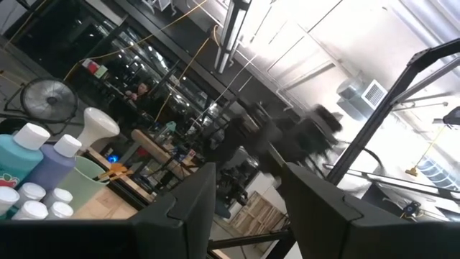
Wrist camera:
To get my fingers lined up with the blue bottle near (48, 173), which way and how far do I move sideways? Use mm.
251 left
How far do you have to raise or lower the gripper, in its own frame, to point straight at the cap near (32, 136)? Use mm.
43 down
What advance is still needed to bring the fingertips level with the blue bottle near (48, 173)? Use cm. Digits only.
16.8
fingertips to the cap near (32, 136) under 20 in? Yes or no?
yes
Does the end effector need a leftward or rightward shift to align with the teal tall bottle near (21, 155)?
left
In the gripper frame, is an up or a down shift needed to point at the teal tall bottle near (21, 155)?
down
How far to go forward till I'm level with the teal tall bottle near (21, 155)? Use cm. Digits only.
14.3
